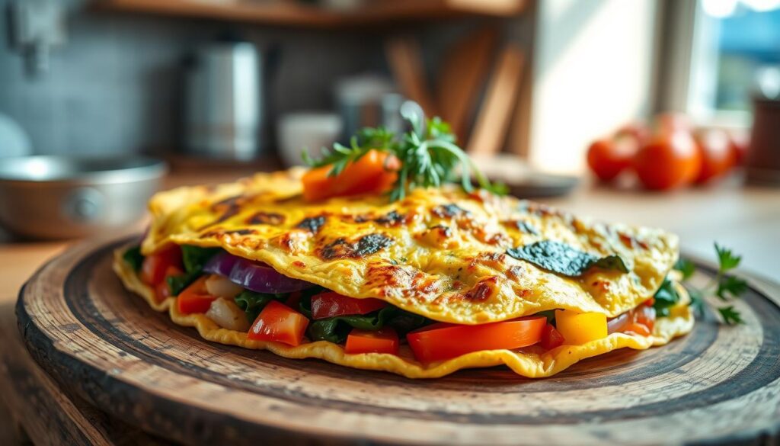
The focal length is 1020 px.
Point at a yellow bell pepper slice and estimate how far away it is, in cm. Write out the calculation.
Pixel: (580, 326)
Endpoints: (555, 324), (606, 328)
Size in the image = sqrt((606 - 555)**2 + (328 - 324)**2) = 51 px
Real size ~ 1.8 cm
Distance from the camera = focal length * real size / size in the image = 1020 * 1.8 / 51 = 36.0 cm
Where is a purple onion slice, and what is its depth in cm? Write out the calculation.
Pixel: (254, 275)
Endpoints: (208, 261), (310, 287)
Size in the image = sqrt((310 - 208)**2 + (287 - 261)**2) = 105 px
Real size ~ 3.9 cm
Distance from the camera = focal length * real size / size in the image = 1020 * 3.9 / 105 = 37.9 cm
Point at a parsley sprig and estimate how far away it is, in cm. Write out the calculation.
Pixel: (414, 156)
Endpoints: (305, 152), (505, 186)
Size in the image = sqrt((505 - 305)**2 + (186 - 152)**2) = 203 px
Real size ~ 8.7 cm
Distance from the camera = focal length * real size / size in the image = 1020 * 8.7 / 203 = 43.7 cm
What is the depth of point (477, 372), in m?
0.351
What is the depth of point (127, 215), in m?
0.555
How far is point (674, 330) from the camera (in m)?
0.391
